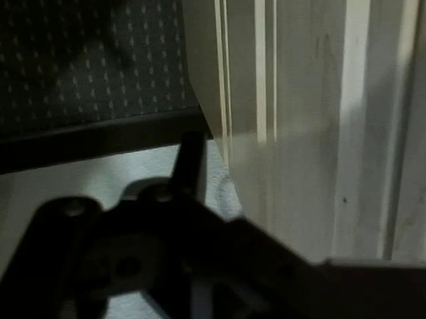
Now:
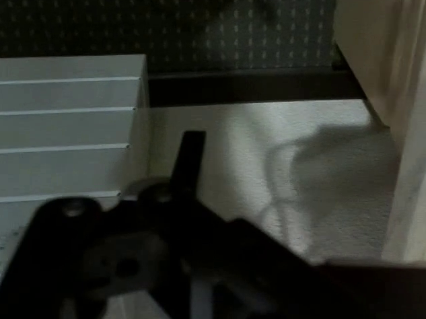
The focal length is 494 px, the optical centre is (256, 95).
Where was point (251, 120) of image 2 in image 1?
[109, 174]
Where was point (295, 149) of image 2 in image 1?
hidden
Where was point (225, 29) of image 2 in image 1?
[79, 81]
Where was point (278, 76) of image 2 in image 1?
[143, 123]
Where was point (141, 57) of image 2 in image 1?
out of view
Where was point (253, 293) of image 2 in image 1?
on the gripper
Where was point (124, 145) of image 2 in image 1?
out of view
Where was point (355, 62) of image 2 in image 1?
[203, 102]
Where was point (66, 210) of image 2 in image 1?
on the gripper
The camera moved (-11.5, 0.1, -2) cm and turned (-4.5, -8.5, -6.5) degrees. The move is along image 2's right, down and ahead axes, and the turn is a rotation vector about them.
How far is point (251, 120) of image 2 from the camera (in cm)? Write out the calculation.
Match in image 1: (109, 174)
Lens distortion: small
Corrected for the turn = (109, 174) rotated by (4.5, 8.5, 6.5) degrees = (181, 120)
Disparity in x = 181 − 251 = -70 px
Pixels from centre = 181 − 256 = -75 px
Depth = (focal length × move right − pixels from centre × move ahead) / disparity = (494 × (-11.5) − (-75) × (-2)) / (-70) = (-5681 − 150) / (-70) = -5831 / (-70) = 83.3 cm
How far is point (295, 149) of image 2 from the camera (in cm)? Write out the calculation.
Match in image 1: hidden, so can't triangulate
Depth ≈ 77.9 cm
